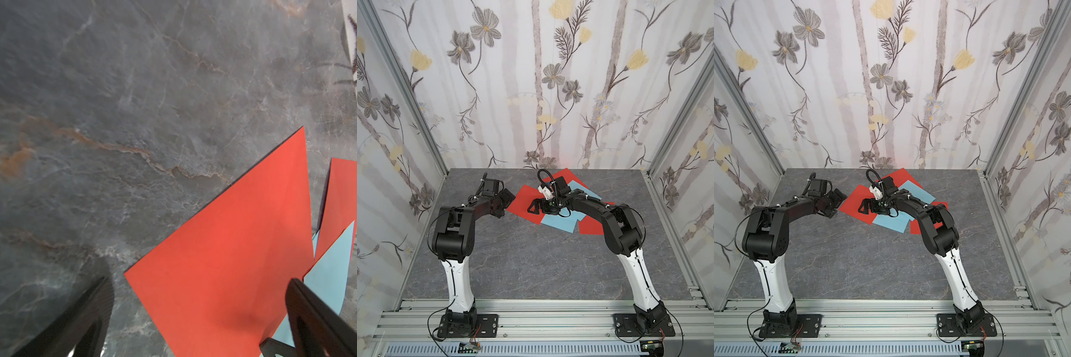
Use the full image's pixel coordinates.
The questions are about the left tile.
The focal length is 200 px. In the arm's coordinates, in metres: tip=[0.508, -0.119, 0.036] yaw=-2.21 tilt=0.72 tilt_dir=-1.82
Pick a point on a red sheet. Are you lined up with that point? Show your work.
Red sheet: at (229, 247)
Going straight down, the gripper lands at: (165, 260)
Offset right in the image: about 0.055 m
Offset up in the image: about -0.012 m, after correcting for the viewing angle (in raw pixels, the point is above the landing spot)
Image right, in the arm's axes = (cos(yaw), sin(yaw)) = (cos(-2.21), sin(-2.21)) = (-0.597, -0.803)
Image up, in the arm's axes = (-sin(yaw), cos(yaw)) = (0.803, -0.597)
Move = offset right * image right + offset up * image up = 0.055 * (-0.597, -0.803) + (-0.012) * (0.803, -0.597) = (-0.042, -0.037) m
Goal = tip + move = (0.508, -0.119) + (-0.042, -0.037) = (0.466, -0.156) m
Distance to move = sqrt((-0.042)^2 + (-0.037)^2) = 0.056 m
Lined up (within 0.02 m)? 0.056 >= 0.02, so no
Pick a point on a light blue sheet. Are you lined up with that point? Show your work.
Light blue sheet: at (329, 272)
Going straight down, the gripper lands at: (165, 260)
Offset right in the image: about 0.283 m
Offset up in the image: about -0.135 m
Image right, in the arm's axes = (cos(yaw), sin(yaw)) = (cos(-2.21), sin(-2.21)) = (-0.597, -0.803)
Image up, in the arm's axes = (-sin(yaw), cos(yaw)) = (0.803, -0.597)
Move = offset right * image right + offset up * image up = 0.283 * (-0.597, -0.803) + (-0.135) * (0.803, -0.597) = (-0.277, -0.147) m
Goal = tip + move = (0.508, -0.119) + (-0.277, -0.147) = (0.231, -0.266) m
Distance to move = sqrt((-0.277)^2 + (-0.147)^2) = 0.314 m
Lined up (within 0.02 m)? 0.314 >= 0.02, so no
